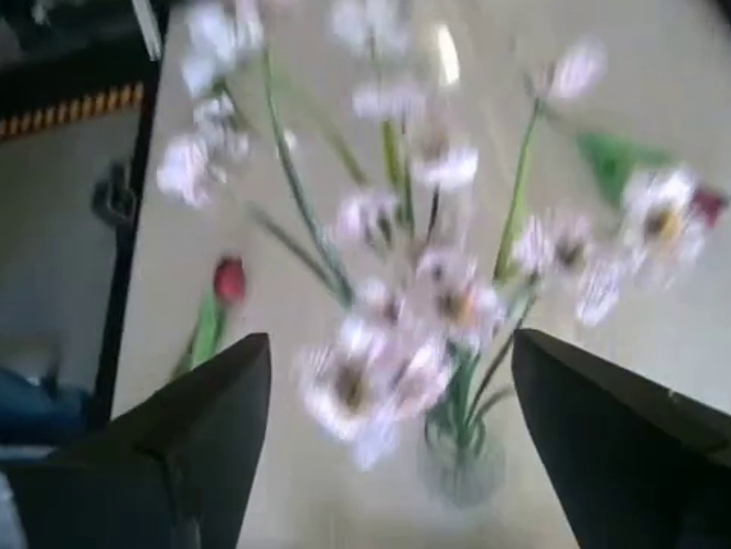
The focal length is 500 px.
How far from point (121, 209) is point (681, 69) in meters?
0.66

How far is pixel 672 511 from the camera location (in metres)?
0.06

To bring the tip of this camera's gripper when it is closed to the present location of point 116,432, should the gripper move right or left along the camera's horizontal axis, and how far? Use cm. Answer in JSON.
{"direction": "left", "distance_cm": 3.6}

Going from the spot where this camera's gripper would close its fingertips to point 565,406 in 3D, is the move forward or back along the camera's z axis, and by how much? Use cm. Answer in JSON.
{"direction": "back", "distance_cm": 2.3}

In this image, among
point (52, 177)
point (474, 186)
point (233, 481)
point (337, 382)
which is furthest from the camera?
point (52, 177)

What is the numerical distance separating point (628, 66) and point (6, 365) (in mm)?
1979

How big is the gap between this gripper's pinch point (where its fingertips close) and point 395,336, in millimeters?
366

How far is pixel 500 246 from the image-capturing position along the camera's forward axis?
1.621ft

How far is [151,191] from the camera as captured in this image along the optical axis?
63.0 centimetres

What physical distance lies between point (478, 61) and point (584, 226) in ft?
0.86

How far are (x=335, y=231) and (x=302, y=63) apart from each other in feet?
0.96

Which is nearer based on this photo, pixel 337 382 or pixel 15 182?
pixel 337 382

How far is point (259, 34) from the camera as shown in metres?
0.74

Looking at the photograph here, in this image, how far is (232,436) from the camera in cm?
8.1

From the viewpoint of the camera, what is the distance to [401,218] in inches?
20.92

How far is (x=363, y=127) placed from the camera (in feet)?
1.98

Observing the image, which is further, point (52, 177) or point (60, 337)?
point (52, 177)

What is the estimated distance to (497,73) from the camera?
60.0 centimetres

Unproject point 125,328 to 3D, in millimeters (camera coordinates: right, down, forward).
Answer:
(-271, 61, 539)

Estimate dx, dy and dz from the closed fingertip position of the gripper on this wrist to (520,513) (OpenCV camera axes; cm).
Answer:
(11.5, 16.7, 27.8)

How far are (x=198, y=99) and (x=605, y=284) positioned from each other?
57.8 cm

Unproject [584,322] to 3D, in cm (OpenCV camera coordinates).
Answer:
(19.2, 4.2, 44.5)

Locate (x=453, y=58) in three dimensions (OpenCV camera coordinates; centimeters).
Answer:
(11.0, -27.4, 62.8)

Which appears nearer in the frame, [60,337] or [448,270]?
[448,270]

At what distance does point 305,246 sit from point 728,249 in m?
0.40

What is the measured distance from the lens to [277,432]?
45.1 centimetres

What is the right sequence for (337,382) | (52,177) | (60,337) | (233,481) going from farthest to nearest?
(52,177)
(60,337)
(337,382)
(233,481)
